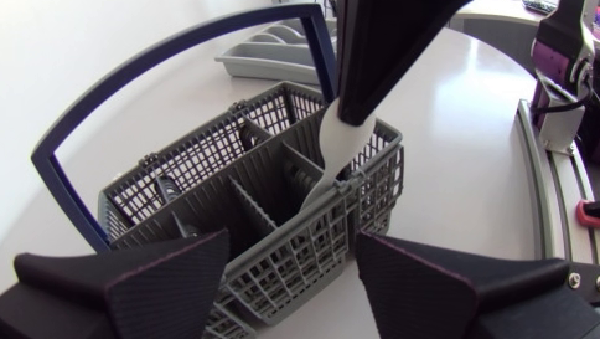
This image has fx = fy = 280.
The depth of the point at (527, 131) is 285 mm.
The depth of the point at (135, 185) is 223 mm.
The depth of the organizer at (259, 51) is 617 mm.
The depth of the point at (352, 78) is 106 mm.
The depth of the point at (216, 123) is 257 mm.
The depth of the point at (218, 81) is 627 mm.
